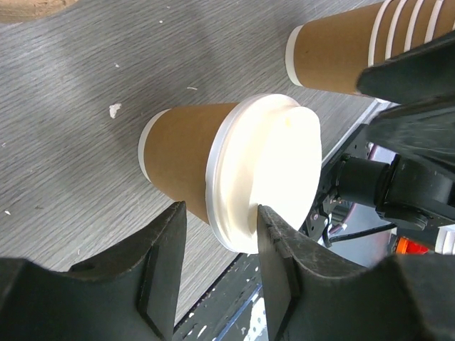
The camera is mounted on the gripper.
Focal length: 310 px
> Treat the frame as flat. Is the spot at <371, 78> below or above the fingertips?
above
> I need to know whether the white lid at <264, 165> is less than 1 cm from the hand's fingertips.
no
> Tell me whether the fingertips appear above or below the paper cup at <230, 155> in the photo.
below
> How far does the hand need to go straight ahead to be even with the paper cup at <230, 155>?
approximately 1.3 cm
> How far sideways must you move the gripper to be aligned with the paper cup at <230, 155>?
0.5 cm to the right
